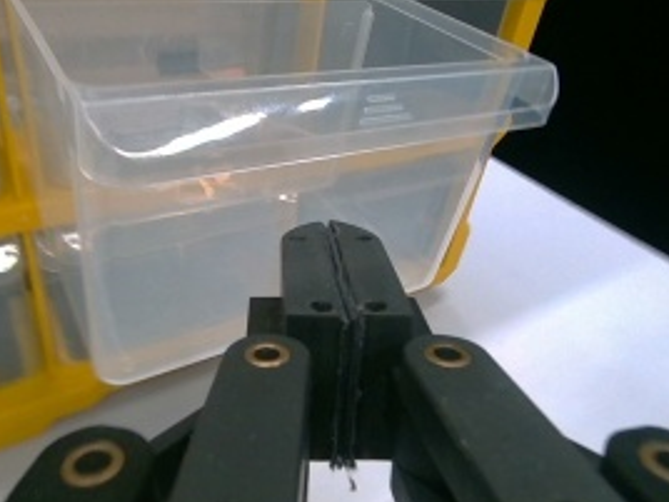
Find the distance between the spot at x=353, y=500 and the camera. Around 24.6 centimetres.
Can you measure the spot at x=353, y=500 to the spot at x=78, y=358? Roughly 14.1 centimetres.
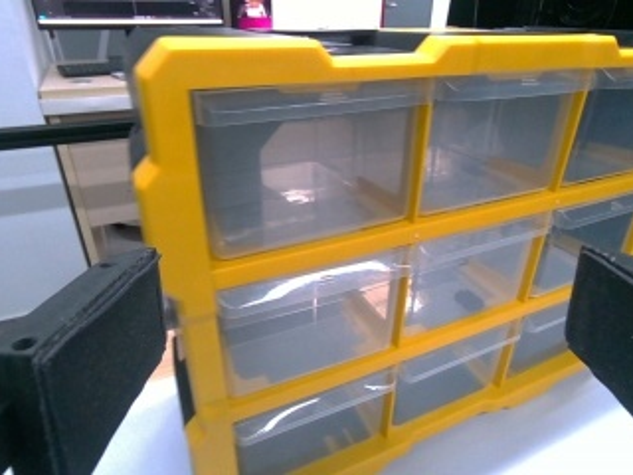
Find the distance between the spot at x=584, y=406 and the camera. Around 39.9 centimetres.
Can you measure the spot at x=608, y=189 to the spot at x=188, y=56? Roughly 31.8 centimetres.
